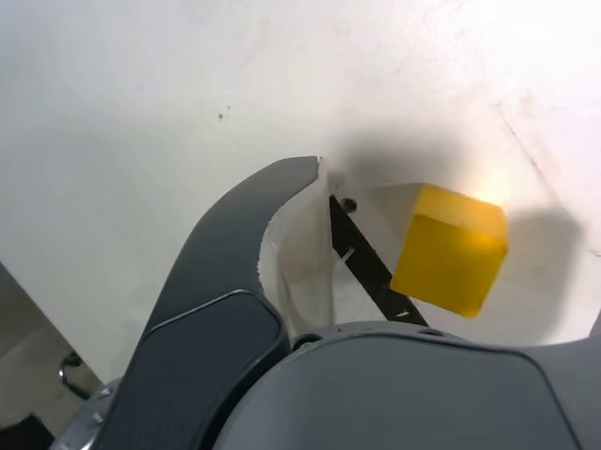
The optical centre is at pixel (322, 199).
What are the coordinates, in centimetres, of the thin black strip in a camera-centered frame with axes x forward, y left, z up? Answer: [23.5, -2.4, -3.6]
